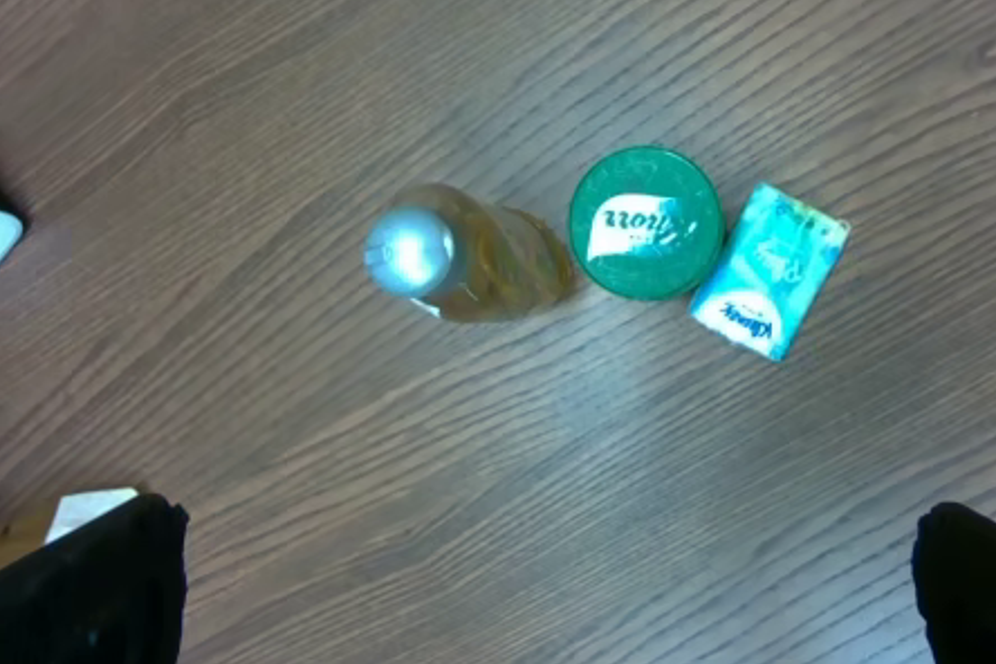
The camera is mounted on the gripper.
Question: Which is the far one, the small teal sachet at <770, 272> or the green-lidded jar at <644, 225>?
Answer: The small teal sachet is farther.

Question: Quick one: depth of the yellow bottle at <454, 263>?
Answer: Maybe 23.8cm.

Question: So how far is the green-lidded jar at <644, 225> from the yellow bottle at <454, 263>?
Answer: The distance is about 9.2cm.

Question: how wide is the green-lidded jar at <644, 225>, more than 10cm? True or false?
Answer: false

